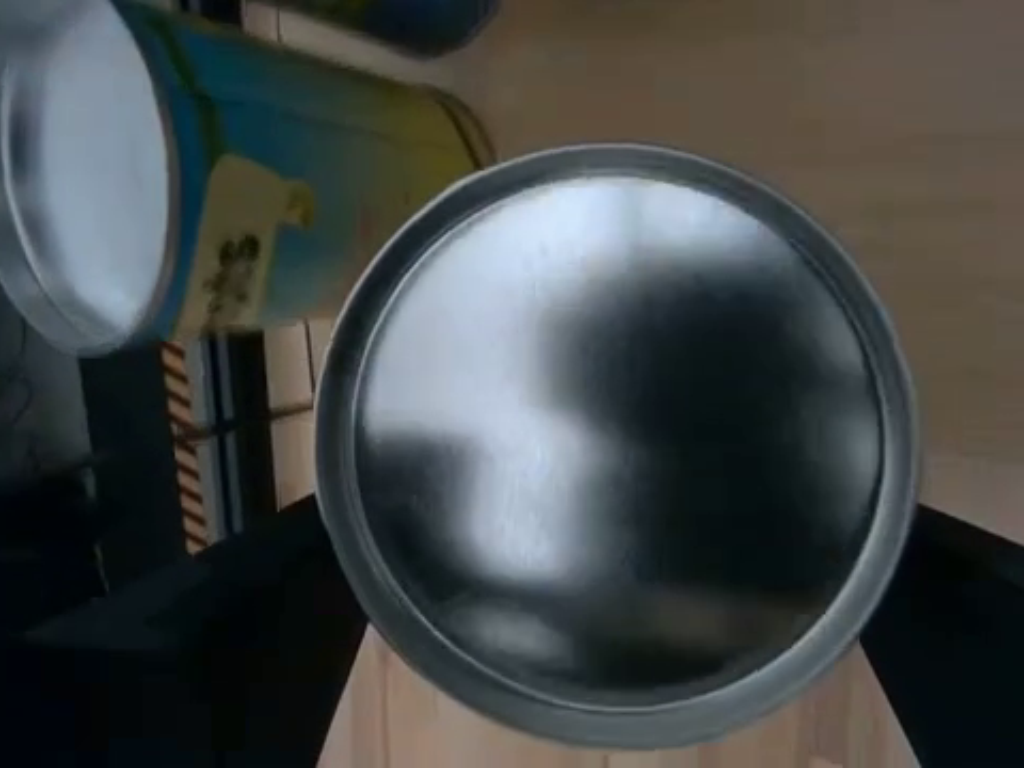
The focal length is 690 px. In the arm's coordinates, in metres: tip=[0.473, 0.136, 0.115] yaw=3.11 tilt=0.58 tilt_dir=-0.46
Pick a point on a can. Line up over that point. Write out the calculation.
Can: at (199, 167)
Going straight down, the gripper lands at: (620, 510)
Error right in the image: about -0.065 m
Error up in the image: about 0.056 m
Image right, in the arm's axes = (cos(yaw), sin(yaw)) = (cos(3.11), sin(3.11)) = (-1.000, 0.032)
Image up, in the arm's axes = (-sin(yaw), cos(yaw)) = (-0.032, -1.000)
Move = error right * image right + error up * image up = -0.065 * (-1.000, 0.032) + 0.056 * (-0.032, -1.000) = (0.063, -0.058) m
Goal = tip + move = (0.473, 0.136) + (0.063, -0.058) = (0.536, 0.078) m
Length of the move = sqrt(0.063^2 + (-0.058)^2) = 0.086 m
Already lined up (within 0.02 m)? 0.086 >= 0.02, so no
